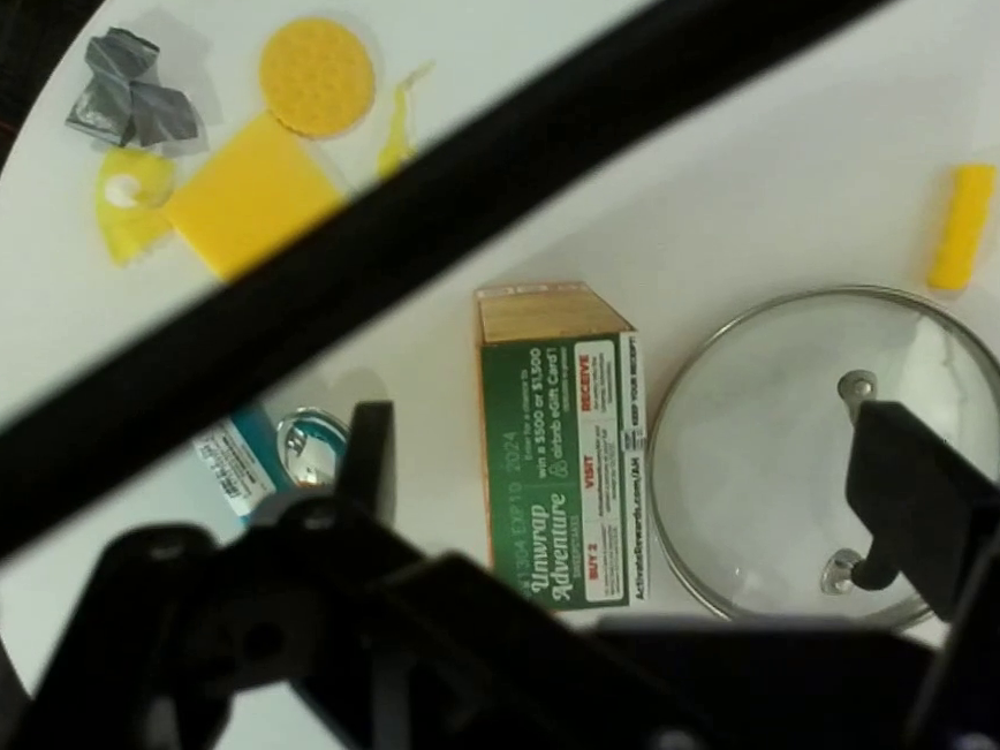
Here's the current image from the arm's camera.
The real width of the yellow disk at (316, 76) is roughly 48 mm.
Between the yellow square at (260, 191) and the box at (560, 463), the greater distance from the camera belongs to the yellow square.
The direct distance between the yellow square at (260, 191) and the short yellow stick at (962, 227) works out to 299 mm.
